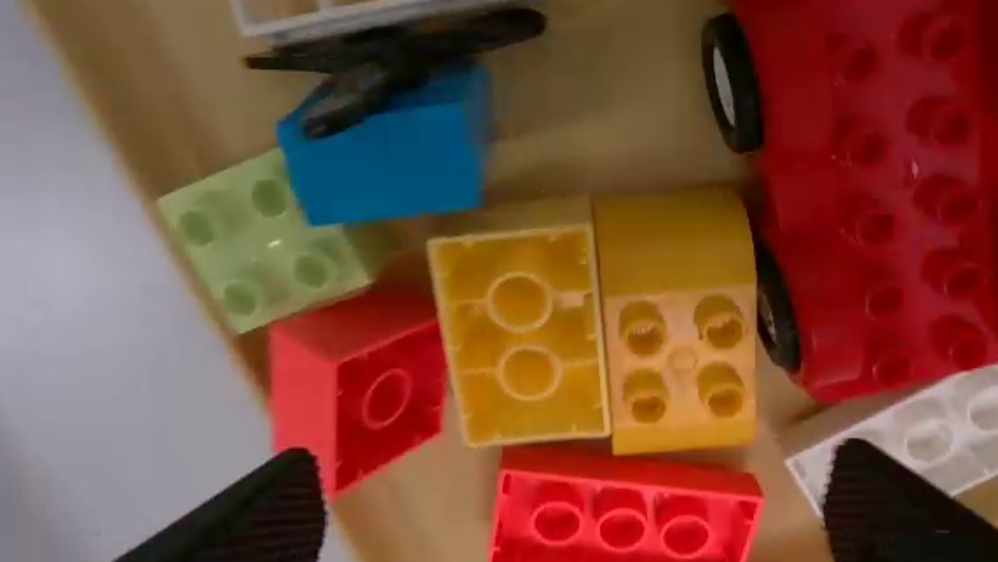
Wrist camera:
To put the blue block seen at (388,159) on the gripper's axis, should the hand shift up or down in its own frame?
Move the gripper up.
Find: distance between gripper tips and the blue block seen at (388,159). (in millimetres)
63 mm from the fingertips.
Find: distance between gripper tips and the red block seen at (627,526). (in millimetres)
87 mm from the fingertips.
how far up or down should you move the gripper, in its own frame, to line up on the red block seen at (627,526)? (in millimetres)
Move the gripper 69 mm down.
